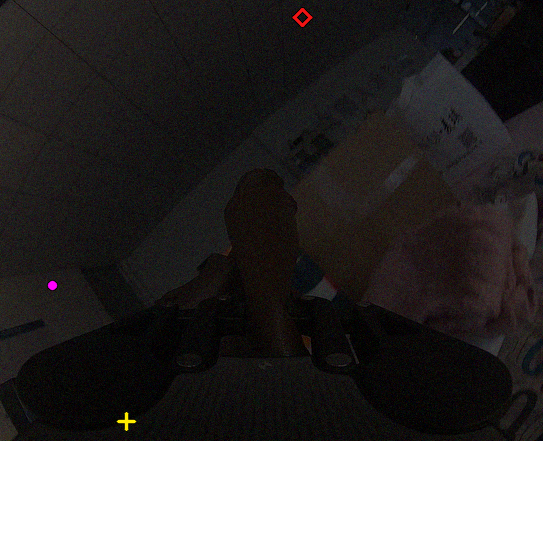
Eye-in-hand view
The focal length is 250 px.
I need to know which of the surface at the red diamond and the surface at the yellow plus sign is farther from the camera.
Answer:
the surface at the red diamond
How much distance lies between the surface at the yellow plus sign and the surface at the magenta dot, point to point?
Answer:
3.66 m
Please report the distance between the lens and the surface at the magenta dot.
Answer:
2.38 m
